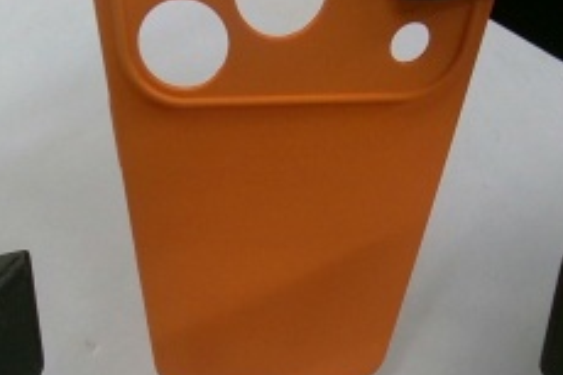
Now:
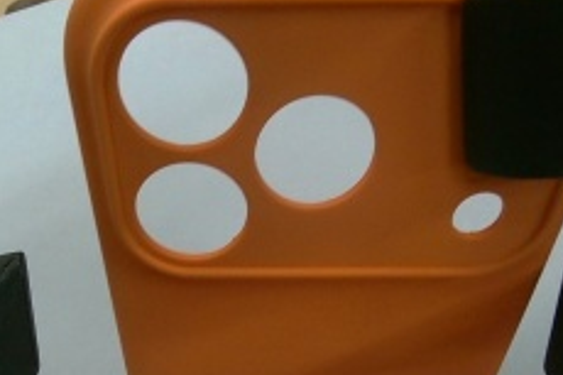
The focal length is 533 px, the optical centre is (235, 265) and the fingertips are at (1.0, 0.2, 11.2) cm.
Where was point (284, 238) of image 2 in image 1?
[259, 69]
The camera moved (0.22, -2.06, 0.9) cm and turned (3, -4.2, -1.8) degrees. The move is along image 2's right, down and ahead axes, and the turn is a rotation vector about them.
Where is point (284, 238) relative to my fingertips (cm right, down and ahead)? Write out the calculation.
In image 1: (259, 69)
Lens distortion: small
Without the rotation = (259, 69) rotated by (-3, 4.2, 1.8) degrees = (303, 100)
Shift in y = 100 − 238 = -138 px
Pixels from centre = 100 − 265 = -165 px
Depth = (focal length × move down − pixels from centre × move ahead) ÷ shift = (533 × (-2.06) − (-165) × 0.9) ÷ (-138) = (-1097.98 − (-148.5)) ÷ (-138) = -949.48 ÷ (-138) = 6.9 cm
Right of the camera = (x − centre x) × depth ÷ focal length = (284 − 235) × 6.9 ÷ 533 = 0.6 cm
Down from the camera = (y − centre y) × depth ÷ focal length = (238 − 265) × 6.9 ÷ 533 = -0.3 cm
From the fingertips = (right, down, depth) − fingertips = (0.6, -0.3, 6.9) − (1.0, 0.2, 11.2) = (-0.4, -0.5, -4.3) cm
Between the fingers? maybe
